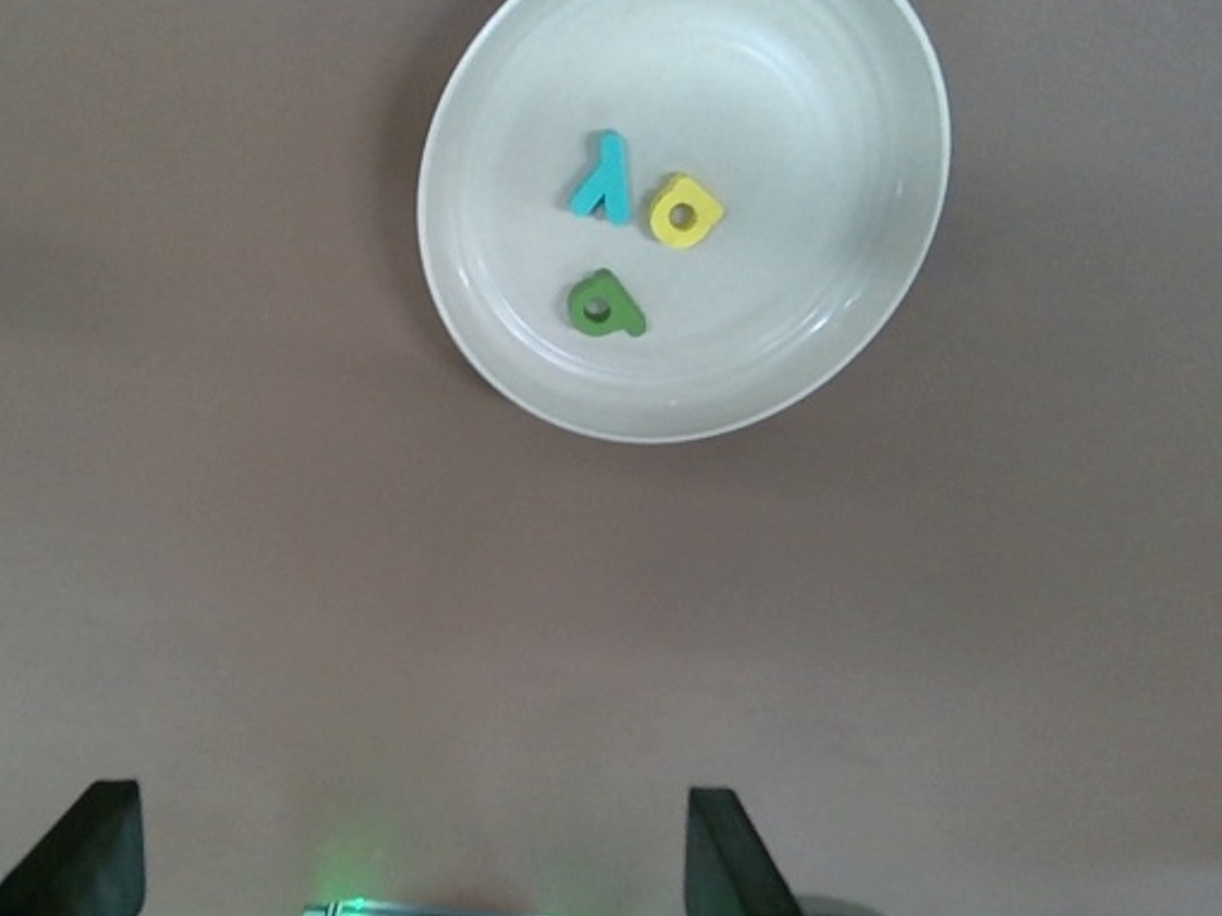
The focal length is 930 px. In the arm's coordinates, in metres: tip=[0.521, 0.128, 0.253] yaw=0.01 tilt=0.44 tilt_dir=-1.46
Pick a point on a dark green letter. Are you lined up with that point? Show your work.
Dark green letter: pixel (603, 304)
Where the gripper would land: (418, 291)
Error right in the image ≈ 0.076 m
Error up in the image ≈ -0.006 m
Image right, in the arm's axes = (cos(yaw), sin(yaw)) = (cos(0.01), sin(0.01)) = (1.000, 0.010)
Image up, in the arm's axes = (-sin(yaw), cos(yaw)) = (-0.010, 1.000)
Move = error right × image right + error up × image up = 0.076 × (1.000, 0.010) + (-0.006) × (-0.010, 1.000) = (0.076, -0.005) m
New position = tip + move = (0.521, 0.128) + (0.076, -0.005) = (0.597, 0.123) m
Length of the move = √(0.076² + (-0.005)²) = 0.076 m
Lined up (within 0.02 m)? 0.076 ≥ 0.02, so no
